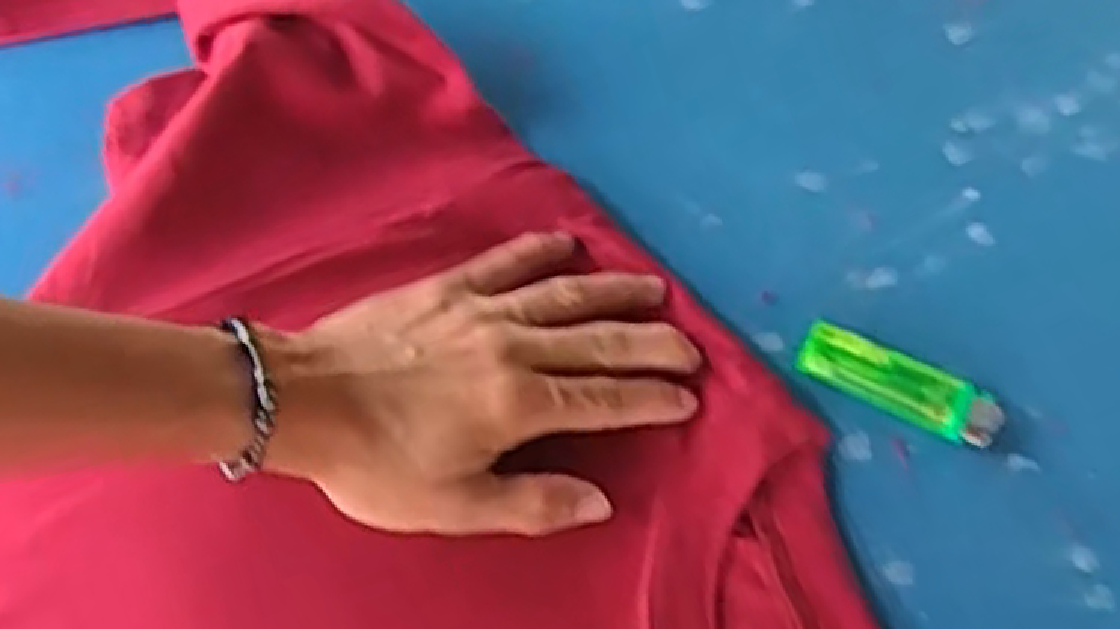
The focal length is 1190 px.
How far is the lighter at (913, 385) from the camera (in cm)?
48.0
